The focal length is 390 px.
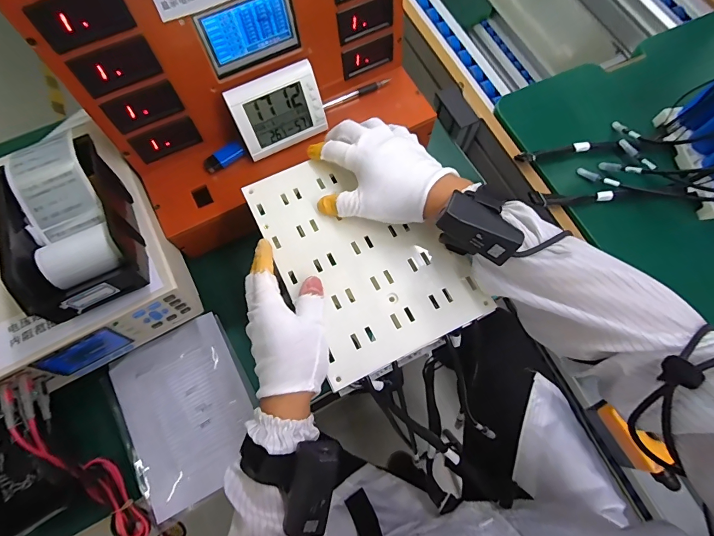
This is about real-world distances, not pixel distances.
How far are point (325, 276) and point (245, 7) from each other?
0.308 metres

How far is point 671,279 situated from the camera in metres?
0.651

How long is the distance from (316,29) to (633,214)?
498 mm

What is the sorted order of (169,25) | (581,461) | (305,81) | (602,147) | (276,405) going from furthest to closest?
(602,147)
(581,461)
(305,81)
(169,25)
(276,405)

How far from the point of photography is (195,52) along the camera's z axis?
42.9 cm

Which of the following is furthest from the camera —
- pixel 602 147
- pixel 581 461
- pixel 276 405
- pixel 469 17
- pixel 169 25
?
pixel 469 17

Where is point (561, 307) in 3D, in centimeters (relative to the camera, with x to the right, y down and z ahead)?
(16.5, 3.2, 31.1)

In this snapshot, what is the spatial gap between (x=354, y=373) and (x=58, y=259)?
32.1cm

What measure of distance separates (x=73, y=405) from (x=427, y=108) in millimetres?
633

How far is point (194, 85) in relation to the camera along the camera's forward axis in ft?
1.492

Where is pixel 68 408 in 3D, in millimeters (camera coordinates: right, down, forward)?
(-382, 186, 513)

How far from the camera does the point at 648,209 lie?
0.543 meters

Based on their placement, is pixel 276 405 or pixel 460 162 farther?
pixel 460 162

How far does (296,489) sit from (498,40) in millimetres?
1333

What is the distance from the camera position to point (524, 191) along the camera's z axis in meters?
0.609

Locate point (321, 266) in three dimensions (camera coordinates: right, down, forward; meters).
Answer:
(-0.035, -0.001, 0.389)

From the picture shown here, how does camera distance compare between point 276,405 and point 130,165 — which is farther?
point 130,165

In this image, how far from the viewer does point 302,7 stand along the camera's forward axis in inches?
17.51

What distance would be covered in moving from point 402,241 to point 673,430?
0.847 feet

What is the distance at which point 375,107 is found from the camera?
56.0cm

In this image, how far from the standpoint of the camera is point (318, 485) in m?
0.292

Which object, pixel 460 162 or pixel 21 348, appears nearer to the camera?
pixel 21 348

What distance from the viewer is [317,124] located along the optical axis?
1.684 ft
